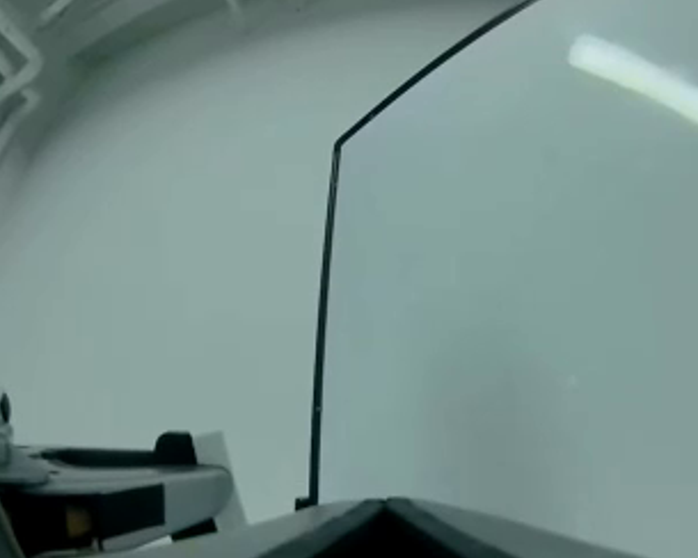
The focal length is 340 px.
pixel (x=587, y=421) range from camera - 18.2 cm
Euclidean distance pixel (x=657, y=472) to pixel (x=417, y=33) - 159.0 cm
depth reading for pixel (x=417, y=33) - 126.1 cm
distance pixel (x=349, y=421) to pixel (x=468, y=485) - 16.5 cm
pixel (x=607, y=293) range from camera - 19.8 cm
